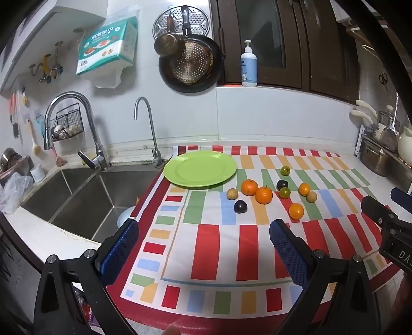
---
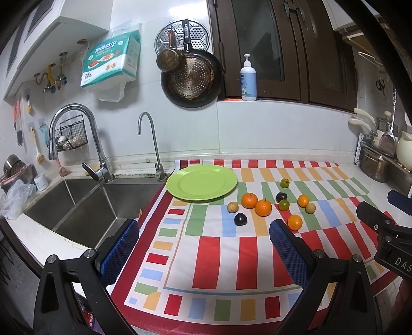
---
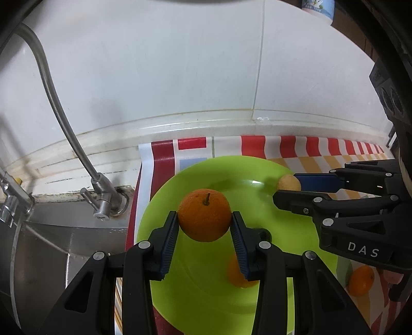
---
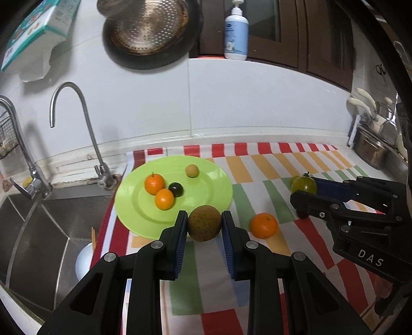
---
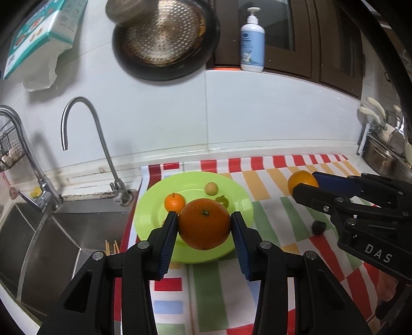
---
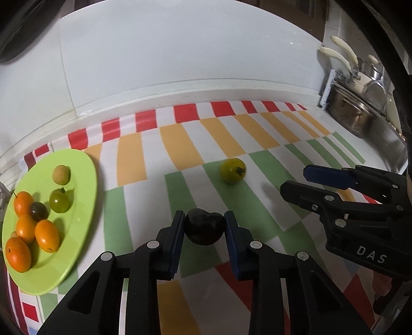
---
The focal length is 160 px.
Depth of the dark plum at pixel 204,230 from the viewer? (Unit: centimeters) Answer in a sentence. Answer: The camera sees the dark plum at pixel 204,230 at a depth of 10.5 centimeters.
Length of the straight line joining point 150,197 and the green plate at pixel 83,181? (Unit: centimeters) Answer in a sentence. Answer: distance from point 150,197 to the green plate at pixel 83,181 is roughly 9.2 centimeters
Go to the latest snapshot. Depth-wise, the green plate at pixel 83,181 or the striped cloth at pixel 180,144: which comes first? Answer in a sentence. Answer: Of the green plate at pixel 83,181 and the striped cloth at pixel 180,144, the shallower in depth is the green plate.
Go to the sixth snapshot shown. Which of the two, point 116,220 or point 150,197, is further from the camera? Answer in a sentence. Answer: Between point 116,220 and point 150,197, the one lying at greater depth is point 150,197.
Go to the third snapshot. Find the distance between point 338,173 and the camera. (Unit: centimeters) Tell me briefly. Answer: From the lens, point 338,173 is about 10.7 centimeters away.
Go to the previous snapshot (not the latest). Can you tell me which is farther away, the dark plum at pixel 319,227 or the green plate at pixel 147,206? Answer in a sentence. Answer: Between the green plate at pixel 147,206 and the dark plum at pixel 319,227, the one that lies farther from the camera is the green plate.
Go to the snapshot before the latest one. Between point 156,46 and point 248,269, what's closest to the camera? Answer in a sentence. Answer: Between point 156,46 and point 248,269, the lens is nearest to point 248,269.
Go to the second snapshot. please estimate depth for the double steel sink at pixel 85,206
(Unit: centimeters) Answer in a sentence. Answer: The double steel sink at pixel 85,206 lies at roughly 49.4 centimeters from the camera.
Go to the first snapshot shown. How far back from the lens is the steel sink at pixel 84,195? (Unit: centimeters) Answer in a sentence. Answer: Measured from the camera, the steel sink at pixel 84,195 is 49.8 centimeters away.
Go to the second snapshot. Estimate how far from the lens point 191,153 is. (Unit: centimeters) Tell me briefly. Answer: Measured from the camera, point 191,153 is 63.3 centimeters away.
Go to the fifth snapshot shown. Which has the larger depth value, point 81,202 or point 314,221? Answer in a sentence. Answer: Of the two, point 81,202 and point 314,221, the farther is point 81,202.
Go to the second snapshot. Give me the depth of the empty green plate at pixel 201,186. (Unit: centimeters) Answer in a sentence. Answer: The camera's distance to the empty green plate at pixel 201,186 comes out to 48.4 centimeters.
